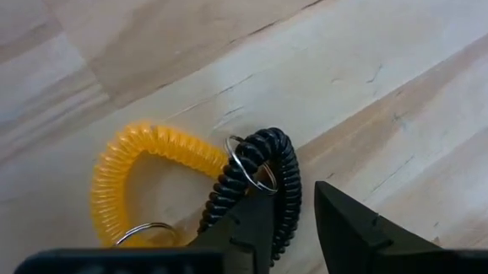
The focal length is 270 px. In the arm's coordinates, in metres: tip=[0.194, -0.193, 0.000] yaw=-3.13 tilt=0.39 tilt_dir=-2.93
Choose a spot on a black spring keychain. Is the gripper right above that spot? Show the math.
Black spring keychain: at (284, 172)
Going straight down, the gripper lands at: (295, 191)
Error right in the picture ~ -0.008 m
Error up in the picture ~ 0.012 m
Picture right, in the arm's axes = (cos(yaw), sin(yaw)) = (cos(-3.13), sin(-3.13)) = (-1.000, -0.012)
Picture up, in the arm's axes = (-sin(yaw), cos(yaw)) = (0.012, -1.000)
Move = error right * picture right + error up * picture up = -0.008 * (-1.000, -0.012) + 0.012 * (0.012, -1.000) = (0.008, -0.012) m
New position = tip + move = (0.194, -0.193) + (0.008, -0.012) = (0.202, -0.205) m
Length of the move = sqrt(0.008**2 + (-0.012)**2) = 0.014 m
Lined up (within 0.02 m)? 0.014 < 0.02, so yes
